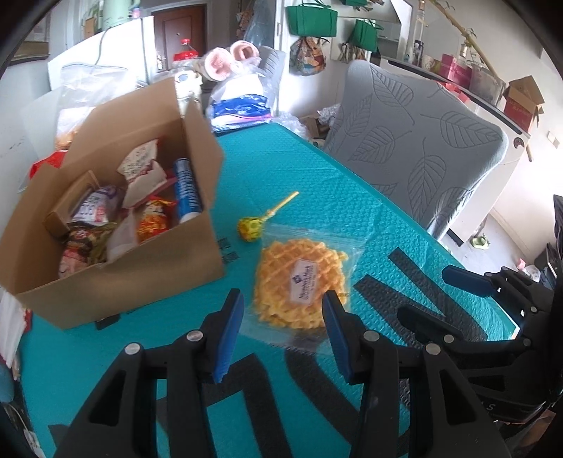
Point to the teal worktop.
x=316, y=169
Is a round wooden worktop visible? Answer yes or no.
No.
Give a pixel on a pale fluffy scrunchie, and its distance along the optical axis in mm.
I can't tell, because I don't see any pale fluffy scrunchie.
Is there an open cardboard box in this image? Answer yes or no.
Yes.
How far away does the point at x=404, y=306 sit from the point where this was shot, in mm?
126 mm.
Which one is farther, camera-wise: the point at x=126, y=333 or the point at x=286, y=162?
The point at x=286, y=162 is further.
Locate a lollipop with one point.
x=250, y=228
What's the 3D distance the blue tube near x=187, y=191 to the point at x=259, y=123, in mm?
Straight line: 307 mm.
